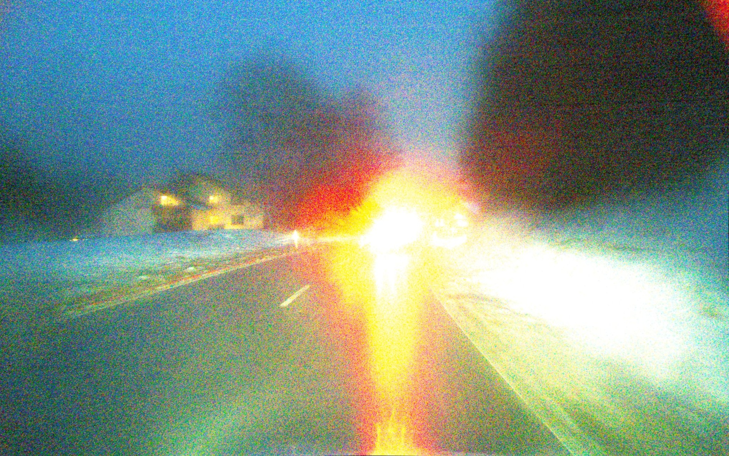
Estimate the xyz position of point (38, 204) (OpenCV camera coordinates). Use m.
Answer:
(-25.47, -1.45, 47.07)

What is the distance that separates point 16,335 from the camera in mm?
8244

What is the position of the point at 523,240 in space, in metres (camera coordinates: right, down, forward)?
(4.92, 0.50, 19.73)

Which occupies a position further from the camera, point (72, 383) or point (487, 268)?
point (487, 268)

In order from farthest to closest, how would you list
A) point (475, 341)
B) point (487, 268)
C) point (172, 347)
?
point (487, 268)
point (475, 341)
point (172, 347)

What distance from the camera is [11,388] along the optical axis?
5.70 meters

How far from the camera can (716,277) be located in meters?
7.72

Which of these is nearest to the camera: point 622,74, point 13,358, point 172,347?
point 13,358

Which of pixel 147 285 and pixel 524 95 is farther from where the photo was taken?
pixel 524 95

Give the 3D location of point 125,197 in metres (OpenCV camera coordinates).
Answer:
(-31.84, -3.33, 79.58)

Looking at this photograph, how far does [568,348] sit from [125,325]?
20.8 feet

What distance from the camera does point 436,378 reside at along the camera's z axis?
6.29 m

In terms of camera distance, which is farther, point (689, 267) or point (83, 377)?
point (689, 267)

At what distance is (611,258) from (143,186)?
2969 inches

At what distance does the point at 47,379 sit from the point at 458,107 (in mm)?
31777

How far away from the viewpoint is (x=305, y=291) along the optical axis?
14.2 m

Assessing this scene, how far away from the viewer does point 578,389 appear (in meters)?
5.49

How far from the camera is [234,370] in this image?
21.2 feet

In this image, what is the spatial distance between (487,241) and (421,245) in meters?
6.52

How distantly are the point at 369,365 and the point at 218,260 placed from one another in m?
15.9

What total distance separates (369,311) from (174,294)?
4812 millimetres

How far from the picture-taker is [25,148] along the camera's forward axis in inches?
1932

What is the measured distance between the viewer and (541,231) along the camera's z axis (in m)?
18.3
